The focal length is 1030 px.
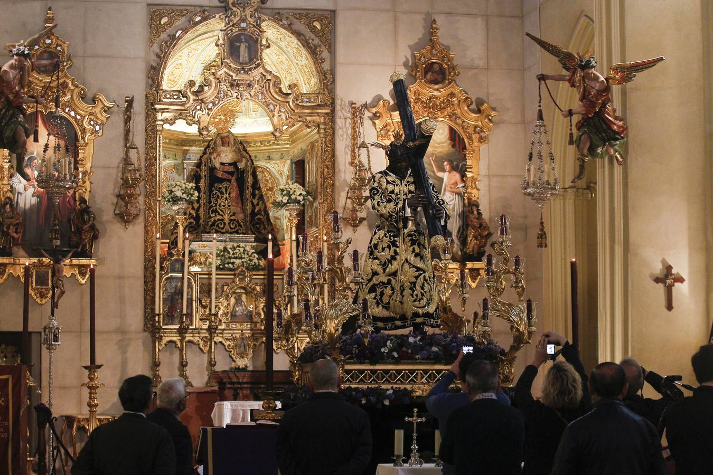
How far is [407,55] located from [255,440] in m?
8.55

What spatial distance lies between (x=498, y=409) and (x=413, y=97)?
32.6 feet

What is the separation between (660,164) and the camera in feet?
36.7

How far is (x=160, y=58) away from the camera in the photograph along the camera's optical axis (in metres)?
14.8

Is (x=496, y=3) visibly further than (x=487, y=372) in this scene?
Yes

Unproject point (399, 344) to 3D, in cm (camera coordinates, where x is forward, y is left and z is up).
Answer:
(916, -38, -95)

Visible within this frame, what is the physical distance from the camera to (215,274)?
1431cm

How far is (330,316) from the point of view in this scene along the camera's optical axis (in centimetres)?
888

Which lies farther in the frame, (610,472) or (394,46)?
(394,46)

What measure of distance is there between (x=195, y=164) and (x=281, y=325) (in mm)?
6033

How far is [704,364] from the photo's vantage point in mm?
5520

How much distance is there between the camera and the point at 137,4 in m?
14.7

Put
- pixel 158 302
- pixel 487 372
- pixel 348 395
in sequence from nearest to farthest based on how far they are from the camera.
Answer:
pixel 487 372, pixel 348 395, pixel 158 302

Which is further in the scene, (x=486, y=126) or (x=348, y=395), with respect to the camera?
(x=486, y=126)

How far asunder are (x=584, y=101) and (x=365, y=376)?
4.32 meters

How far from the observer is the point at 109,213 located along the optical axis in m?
14.3

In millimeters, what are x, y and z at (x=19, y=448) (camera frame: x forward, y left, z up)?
(9523, 3108, -1953)

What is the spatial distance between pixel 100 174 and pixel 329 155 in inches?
128

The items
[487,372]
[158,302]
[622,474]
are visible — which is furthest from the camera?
[158,302]

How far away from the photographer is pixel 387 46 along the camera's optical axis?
49.9 ft

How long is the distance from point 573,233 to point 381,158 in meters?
2.98

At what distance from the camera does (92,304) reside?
39.9ft

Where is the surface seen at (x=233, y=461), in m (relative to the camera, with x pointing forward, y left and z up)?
(8.02, 0.95, -1.74)
